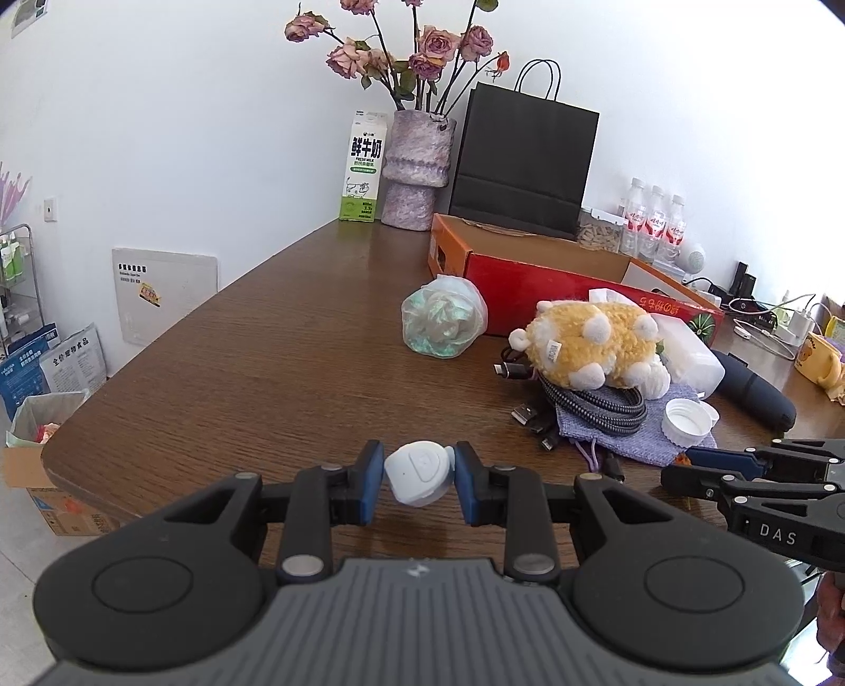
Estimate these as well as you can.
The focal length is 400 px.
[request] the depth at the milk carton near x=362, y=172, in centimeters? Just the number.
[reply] 72.6
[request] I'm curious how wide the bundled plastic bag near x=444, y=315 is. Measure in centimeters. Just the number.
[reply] 6.7
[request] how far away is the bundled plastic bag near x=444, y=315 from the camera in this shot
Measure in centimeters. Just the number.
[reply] 28.2
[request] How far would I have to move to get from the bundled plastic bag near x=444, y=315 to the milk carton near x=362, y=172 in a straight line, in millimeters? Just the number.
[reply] 571
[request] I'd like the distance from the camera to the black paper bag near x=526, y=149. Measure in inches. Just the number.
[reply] 26.4
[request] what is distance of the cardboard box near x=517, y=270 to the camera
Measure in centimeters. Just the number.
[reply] 32.1
